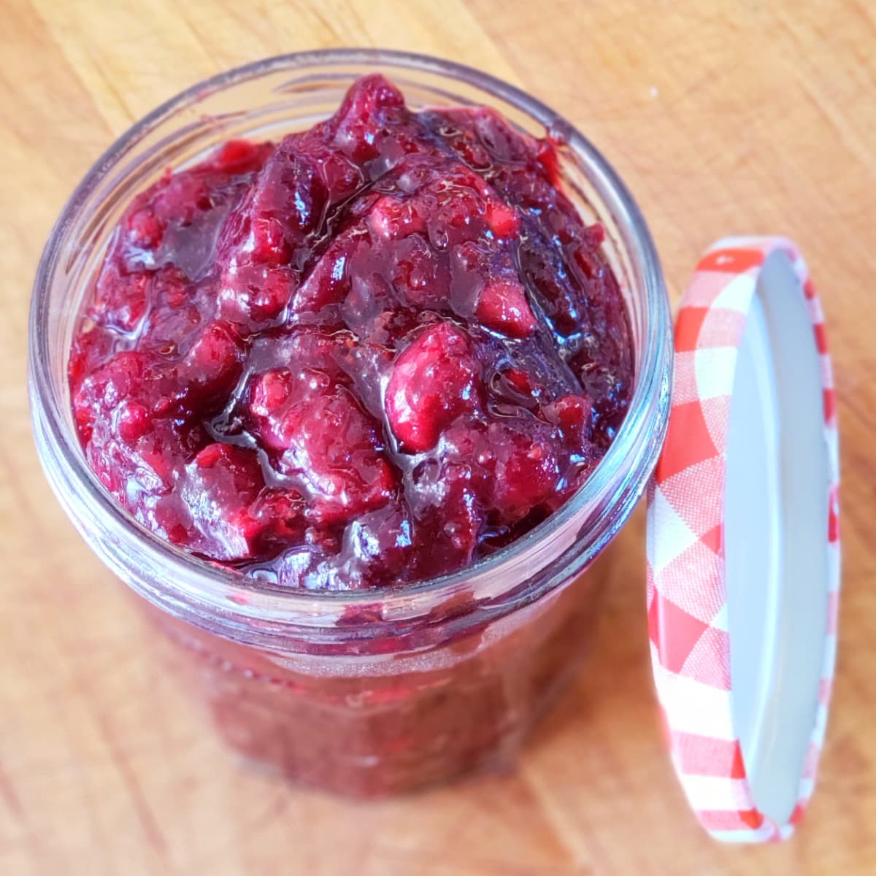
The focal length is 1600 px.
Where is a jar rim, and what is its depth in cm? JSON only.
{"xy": [406, 596], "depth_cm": 17.8}
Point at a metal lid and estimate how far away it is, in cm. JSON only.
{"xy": [748, 539], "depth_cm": 23.1}
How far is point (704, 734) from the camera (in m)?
0.201
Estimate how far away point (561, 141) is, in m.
0.218
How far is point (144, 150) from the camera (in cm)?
21.9
